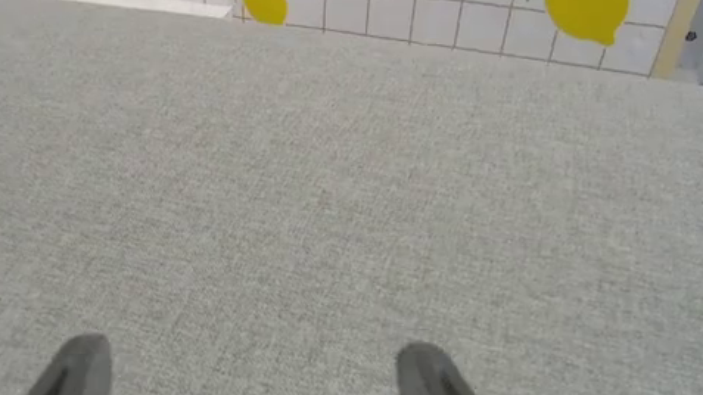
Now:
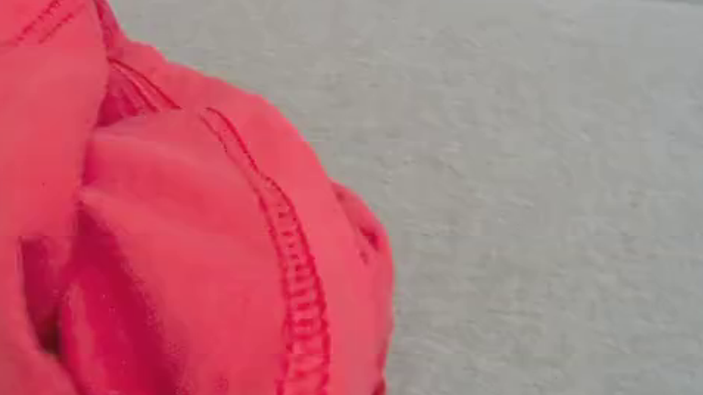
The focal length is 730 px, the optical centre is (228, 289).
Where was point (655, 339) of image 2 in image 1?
out of view
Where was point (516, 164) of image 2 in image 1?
out of view
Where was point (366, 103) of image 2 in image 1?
out of view
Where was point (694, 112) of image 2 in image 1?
out of view
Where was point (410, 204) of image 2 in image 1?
out of view
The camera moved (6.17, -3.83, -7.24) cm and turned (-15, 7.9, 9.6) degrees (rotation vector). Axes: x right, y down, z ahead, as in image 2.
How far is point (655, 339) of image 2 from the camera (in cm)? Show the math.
In image 1: out of view, so can't triangulate
Depth by eye ≈ 23.4 cm
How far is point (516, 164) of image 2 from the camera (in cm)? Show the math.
In image 1: out of view, so can't triangulate
Depth by eye ≈ 27.4 cm
